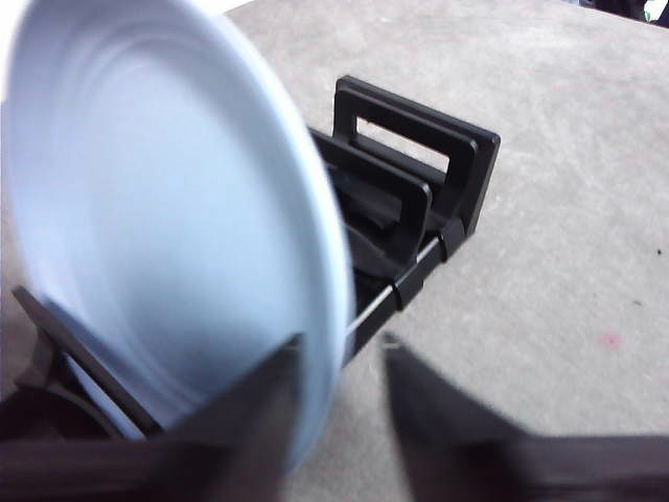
what's the real distance the point at (381, 355) to the blue plate at (167, 220)
5.6 inches
i need the depth for the blue plate at (167, 220)
7.4 inches
Depth order question: does the point at (381, 355) come after the point at (258, 420) going away from the camera?
yes
